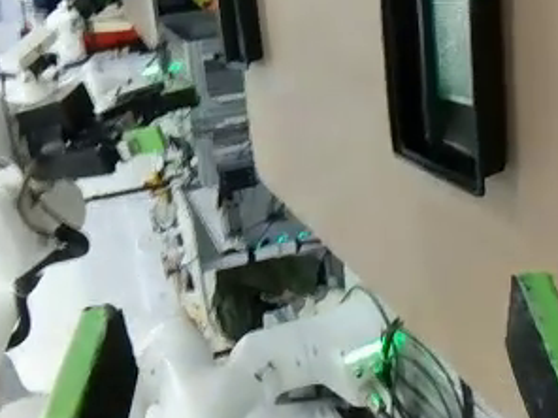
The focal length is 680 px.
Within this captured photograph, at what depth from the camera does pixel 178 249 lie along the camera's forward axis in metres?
2.93

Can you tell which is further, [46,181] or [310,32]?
[310,32]

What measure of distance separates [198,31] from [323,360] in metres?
2.01

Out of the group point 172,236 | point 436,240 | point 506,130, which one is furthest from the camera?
point 172,236

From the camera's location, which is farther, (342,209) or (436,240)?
(342,209)

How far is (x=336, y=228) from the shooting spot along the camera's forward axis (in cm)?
85.2

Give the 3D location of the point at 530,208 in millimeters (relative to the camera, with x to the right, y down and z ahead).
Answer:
(172, 2, 446)

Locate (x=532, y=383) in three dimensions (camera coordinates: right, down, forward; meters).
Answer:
(0.047, 0.034, 0.121)

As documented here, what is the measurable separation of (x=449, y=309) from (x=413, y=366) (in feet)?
1.59

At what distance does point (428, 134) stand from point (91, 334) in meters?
0.46

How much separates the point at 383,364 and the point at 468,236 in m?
0.61

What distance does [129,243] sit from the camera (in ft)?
9.53

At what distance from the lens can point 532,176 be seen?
43.7cm

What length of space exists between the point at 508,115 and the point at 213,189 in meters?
2.62

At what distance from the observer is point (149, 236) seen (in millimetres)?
2911

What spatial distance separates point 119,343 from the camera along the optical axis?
0.13 m

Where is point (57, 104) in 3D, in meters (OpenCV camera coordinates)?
(-0.213, -0.095, 0.623)

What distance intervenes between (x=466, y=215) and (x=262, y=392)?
67.5cm

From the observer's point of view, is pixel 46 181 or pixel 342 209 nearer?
pixel 46 181

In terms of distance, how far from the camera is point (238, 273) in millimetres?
3036

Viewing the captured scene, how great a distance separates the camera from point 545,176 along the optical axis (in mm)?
422

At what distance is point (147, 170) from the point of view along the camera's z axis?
327.9 centimetres

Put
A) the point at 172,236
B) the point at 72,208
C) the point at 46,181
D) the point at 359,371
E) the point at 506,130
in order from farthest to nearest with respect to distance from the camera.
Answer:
the point at 172,236 → the point at 359,371 → the point at 72,208 → the point at 46,181 → the point at 506,130
